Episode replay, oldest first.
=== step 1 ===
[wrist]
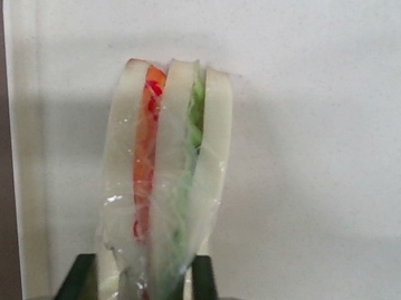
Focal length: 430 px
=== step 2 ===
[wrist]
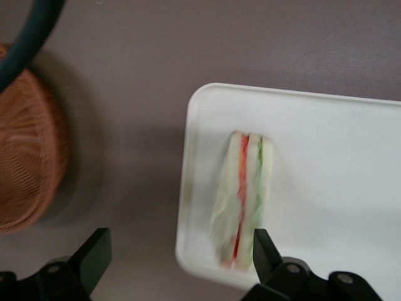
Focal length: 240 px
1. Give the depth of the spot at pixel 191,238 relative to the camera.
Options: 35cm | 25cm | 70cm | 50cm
35cm
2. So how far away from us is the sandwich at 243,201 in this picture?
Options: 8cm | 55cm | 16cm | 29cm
29cm
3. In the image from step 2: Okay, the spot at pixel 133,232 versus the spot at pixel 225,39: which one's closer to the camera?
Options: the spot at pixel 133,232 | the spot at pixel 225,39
the spot at pixel 225,39
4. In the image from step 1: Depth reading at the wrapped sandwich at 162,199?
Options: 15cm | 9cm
15cm
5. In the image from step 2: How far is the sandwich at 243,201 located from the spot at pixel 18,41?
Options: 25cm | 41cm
25cm
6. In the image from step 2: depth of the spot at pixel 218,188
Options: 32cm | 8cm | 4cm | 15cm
32cm
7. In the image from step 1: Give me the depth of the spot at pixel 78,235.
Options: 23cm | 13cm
23cm
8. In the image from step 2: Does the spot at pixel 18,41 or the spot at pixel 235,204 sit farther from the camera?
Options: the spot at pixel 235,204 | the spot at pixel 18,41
the spot at pixel 235,204
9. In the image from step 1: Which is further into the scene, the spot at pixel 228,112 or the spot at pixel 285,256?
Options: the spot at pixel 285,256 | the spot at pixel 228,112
the spot at pixel 285,256
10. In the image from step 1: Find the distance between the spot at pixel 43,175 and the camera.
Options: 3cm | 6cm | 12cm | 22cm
22cm
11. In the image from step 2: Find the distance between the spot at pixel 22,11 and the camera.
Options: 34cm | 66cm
34cm
